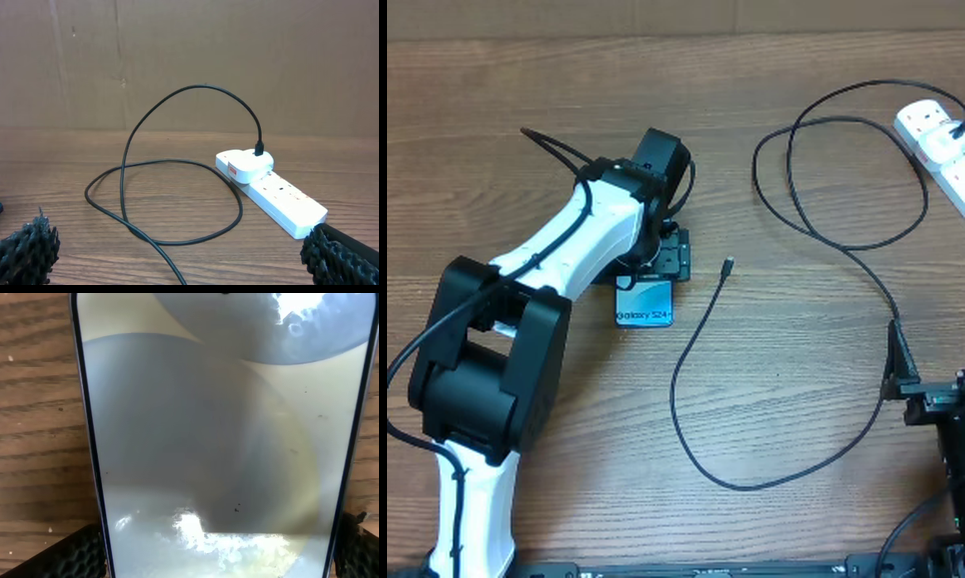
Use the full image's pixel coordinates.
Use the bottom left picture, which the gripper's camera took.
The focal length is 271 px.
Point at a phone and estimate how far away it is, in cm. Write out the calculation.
Location: (227, 418)
Opposite edges: (90, 442), (355, 442)
Apparent size = 355 − 90 = 265 px
Real size ≈ 7.4 cm
Distance from the camera = focal length × real size ÷ apparent size = 271 × 7.4 ÷ 265 = 7.6 cm
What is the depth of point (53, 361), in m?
0.076
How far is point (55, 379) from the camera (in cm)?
7.8
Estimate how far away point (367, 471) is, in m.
0.088
